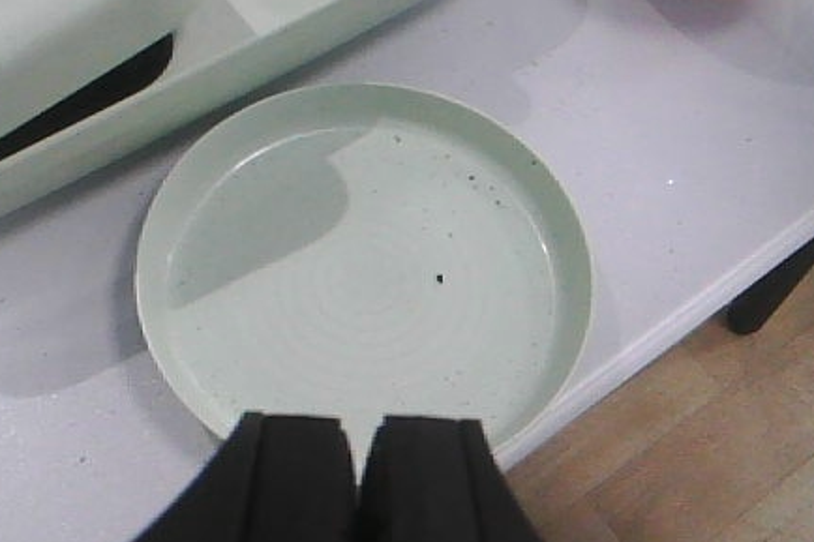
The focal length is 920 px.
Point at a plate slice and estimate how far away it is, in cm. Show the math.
Pixel: (359, 254)
Opposite edges: (143, 225), (587, 321)
Span in the image = √((587 − 143)² + (321 − 225)²) = 454 px
True span ≈ 18.4 cm
Distance = focal length × true span ÷ span in the image = 920 × 18.4 ÷ 454 = 37.3 cm
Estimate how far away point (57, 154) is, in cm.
35.1
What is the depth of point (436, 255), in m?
0.393
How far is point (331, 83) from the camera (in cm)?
41.0
